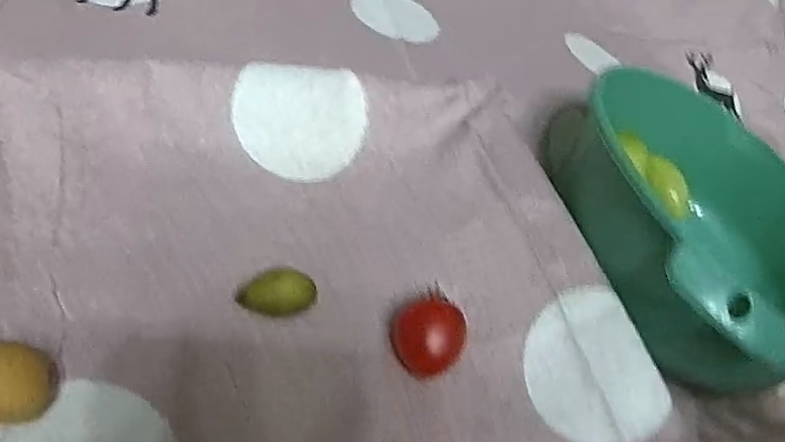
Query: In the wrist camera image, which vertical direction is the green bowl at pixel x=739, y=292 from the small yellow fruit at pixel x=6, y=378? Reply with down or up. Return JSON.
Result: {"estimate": "up"}
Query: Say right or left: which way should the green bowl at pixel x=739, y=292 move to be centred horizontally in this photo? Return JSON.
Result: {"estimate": "left"}
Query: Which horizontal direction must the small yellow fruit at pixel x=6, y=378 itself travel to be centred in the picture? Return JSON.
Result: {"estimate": "right"}
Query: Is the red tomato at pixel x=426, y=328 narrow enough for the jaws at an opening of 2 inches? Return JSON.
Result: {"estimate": true}
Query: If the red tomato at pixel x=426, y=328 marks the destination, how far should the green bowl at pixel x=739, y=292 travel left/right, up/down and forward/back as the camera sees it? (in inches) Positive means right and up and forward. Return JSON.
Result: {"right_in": -5.0, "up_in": -0.5, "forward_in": 0.6}
